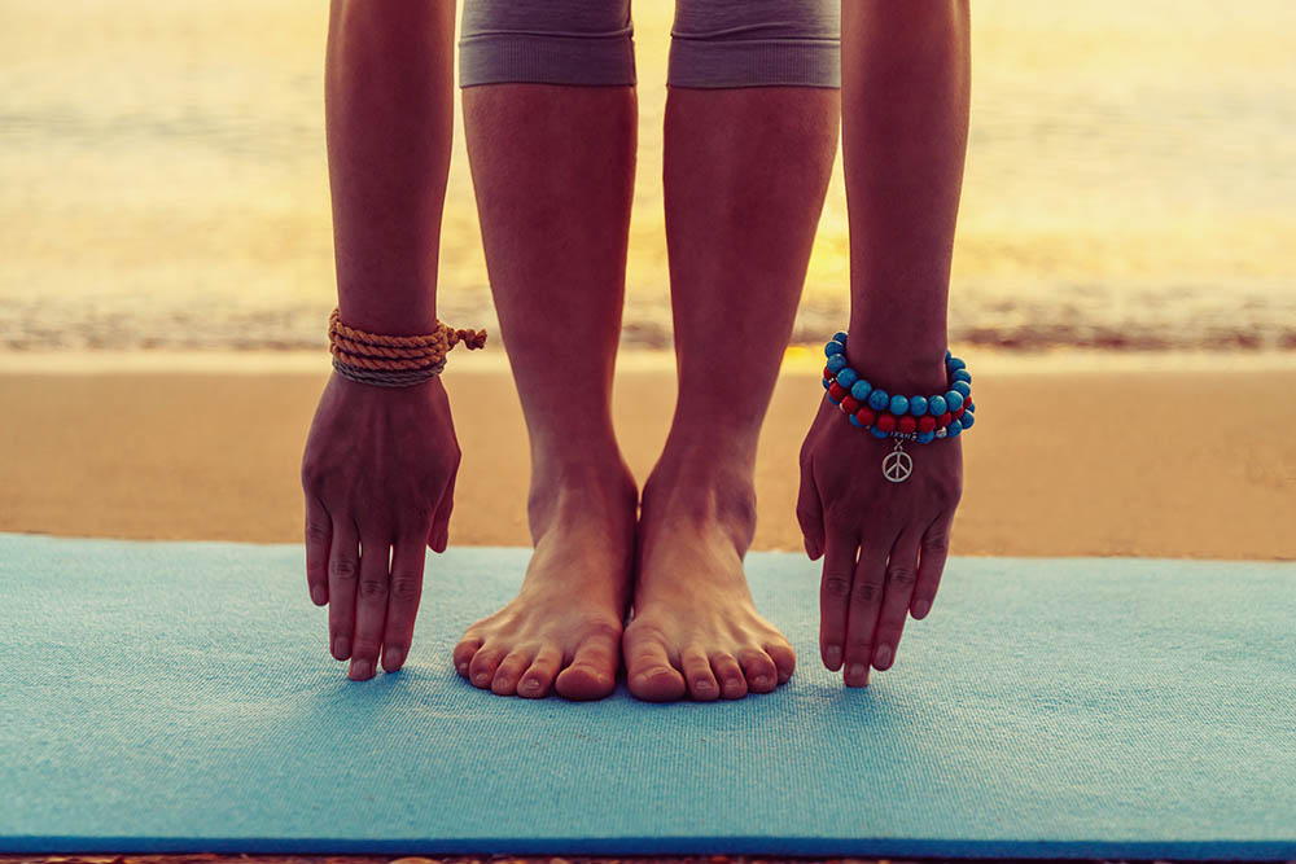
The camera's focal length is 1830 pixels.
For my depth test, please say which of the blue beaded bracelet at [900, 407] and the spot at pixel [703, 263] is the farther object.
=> spot at pixel [703, 263]
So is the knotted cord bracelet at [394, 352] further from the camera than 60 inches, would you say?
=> no
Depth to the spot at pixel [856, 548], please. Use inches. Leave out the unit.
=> 40.5
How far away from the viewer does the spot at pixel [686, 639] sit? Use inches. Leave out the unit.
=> 43.3
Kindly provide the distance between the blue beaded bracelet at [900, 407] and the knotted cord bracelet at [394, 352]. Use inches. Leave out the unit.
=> 11.1
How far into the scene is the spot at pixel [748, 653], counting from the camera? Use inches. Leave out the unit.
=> 42.7
